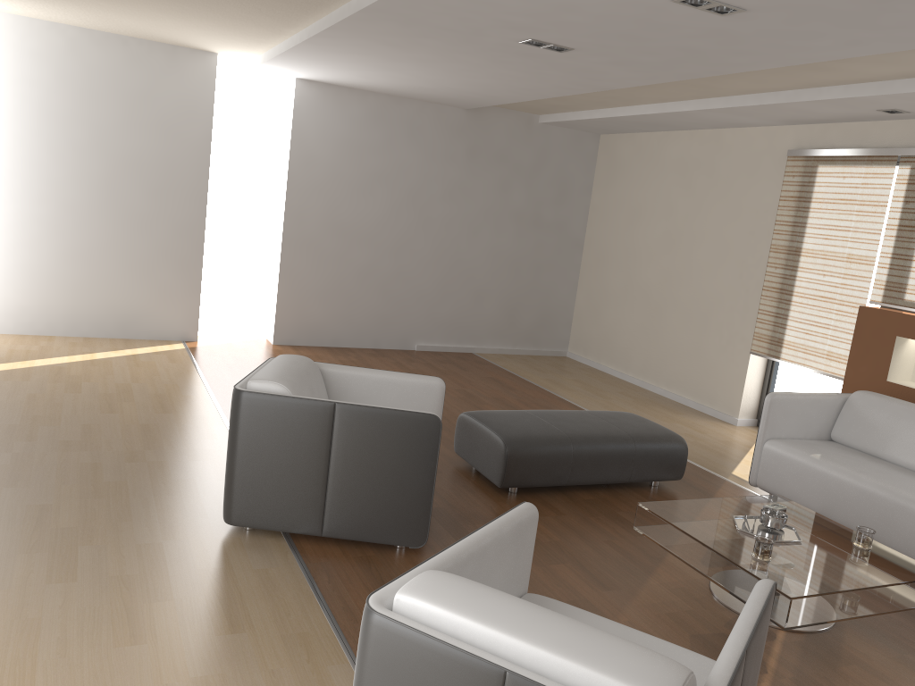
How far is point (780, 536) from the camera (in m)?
3.507
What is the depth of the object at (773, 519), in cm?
355.3
